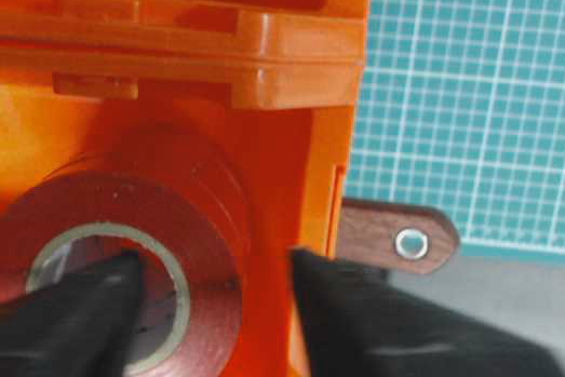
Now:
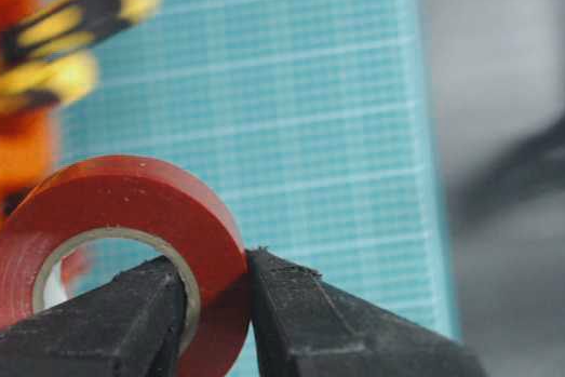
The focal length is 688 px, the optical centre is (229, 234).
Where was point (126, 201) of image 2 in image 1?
moved
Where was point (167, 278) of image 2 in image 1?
on the gripper
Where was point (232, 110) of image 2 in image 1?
out of view
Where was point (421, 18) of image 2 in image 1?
out of view
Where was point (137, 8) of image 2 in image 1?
out of view
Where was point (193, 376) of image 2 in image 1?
moved
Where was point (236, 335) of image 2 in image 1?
moved
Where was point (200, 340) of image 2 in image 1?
moved
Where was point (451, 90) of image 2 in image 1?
out of view
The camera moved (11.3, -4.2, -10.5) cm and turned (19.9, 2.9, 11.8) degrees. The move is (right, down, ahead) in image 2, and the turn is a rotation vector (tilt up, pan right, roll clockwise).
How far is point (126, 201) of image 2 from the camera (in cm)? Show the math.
Match in image 1: it moved, so can't triangulate
Depth by eye ~ 13.8 cm
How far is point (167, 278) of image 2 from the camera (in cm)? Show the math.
Match in image 1: it moves with the camera, so can't triangulate
Depth by eye ~ 13.5 cm
